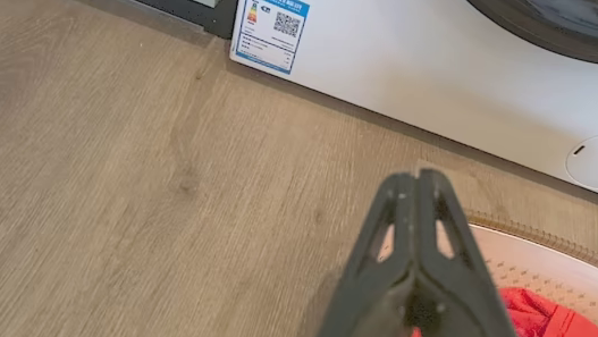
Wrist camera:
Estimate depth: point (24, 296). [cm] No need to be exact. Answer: About 53 centimeters from the camera.
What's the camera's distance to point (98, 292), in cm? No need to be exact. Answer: Its depth is about 54 centimeters.
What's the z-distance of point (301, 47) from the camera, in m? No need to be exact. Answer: It's roughly 0.64 meters from the lens.
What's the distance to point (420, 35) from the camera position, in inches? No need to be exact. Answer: Close to 23 inches.
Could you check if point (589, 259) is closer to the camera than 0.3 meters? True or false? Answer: False
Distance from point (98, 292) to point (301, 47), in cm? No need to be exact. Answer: Straight line: 31 centimeters.
